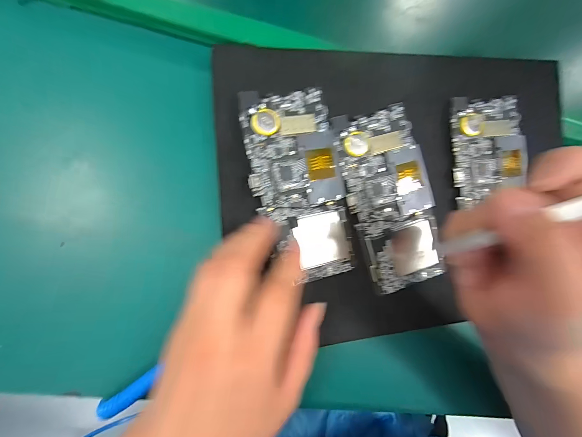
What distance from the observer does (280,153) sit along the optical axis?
0.21m

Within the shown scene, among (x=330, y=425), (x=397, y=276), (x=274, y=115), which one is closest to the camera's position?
(x=274, y=115)

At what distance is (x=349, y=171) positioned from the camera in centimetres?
22.1

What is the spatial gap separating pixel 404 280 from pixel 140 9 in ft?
1.02

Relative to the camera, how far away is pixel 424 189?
229 mm

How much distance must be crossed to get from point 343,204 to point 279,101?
0.326 ft

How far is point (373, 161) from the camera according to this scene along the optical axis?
0.740 feet

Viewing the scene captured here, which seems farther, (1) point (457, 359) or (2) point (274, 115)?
(1) point (457, 359)

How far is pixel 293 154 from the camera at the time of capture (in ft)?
0.70

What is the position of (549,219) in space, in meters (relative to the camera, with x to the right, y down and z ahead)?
(0.120, 0.000, 0.121)

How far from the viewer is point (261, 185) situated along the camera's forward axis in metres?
0.20

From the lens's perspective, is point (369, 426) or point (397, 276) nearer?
point (397, 276)

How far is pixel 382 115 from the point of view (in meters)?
0.23

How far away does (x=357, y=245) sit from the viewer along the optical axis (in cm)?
22.5

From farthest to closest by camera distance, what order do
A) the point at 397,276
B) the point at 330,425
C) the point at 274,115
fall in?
the point at 330,425 > the point at 397,276 > the point at 274,115

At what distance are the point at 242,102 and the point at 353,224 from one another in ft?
0.44

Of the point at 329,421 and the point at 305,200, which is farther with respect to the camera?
the point at 329,421

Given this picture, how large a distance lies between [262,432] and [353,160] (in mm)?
198

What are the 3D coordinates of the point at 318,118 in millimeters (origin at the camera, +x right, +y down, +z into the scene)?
(23, -84, 220)

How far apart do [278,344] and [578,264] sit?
0.15m

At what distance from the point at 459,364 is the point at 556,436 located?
68 mm

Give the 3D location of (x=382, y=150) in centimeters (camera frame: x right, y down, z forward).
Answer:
(7.9, -5.9, 22.6)

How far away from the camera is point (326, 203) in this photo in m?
0.22
